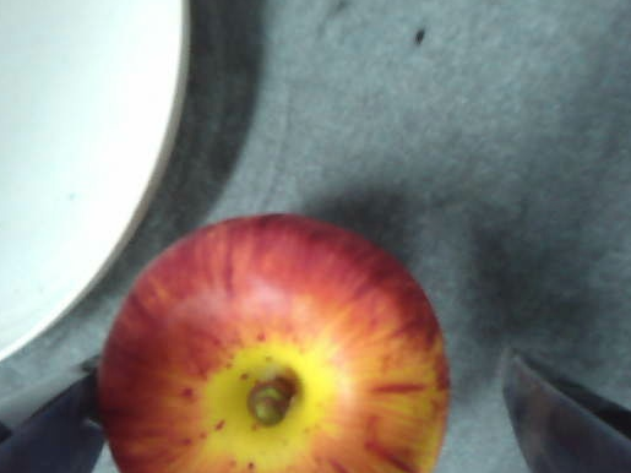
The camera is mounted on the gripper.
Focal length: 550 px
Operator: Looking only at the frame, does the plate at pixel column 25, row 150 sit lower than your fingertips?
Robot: No
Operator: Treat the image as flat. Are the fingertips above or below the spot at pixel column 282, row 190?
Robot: Below
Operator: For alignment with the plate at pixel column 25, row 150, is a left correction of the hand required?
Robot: Yes
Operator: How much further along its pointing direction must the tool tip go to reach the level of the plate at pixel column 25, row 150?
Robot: Roughly 0.065 m
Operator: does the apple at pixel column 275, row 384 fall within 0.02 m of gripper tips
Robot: No
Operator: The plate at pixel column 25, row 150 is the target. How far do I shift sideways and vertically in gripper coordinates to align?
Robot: Left by 0.093 m, up by 0.040 m
